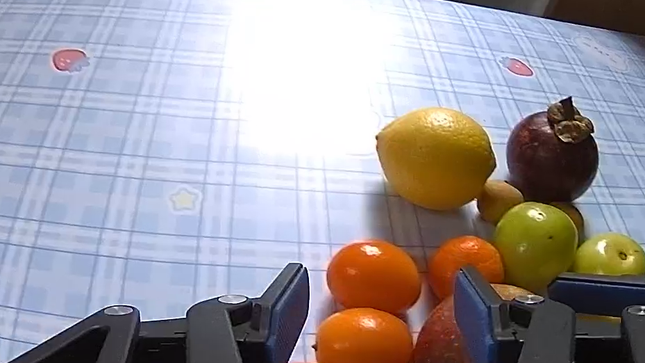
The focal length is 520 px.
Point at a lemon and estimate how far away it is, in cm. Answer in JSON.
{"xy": [433, 154], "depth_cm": 26.2}
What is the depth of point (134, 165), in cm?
26.2
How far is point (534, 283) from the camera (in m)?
0.253
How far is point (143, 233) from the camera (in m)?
0.236
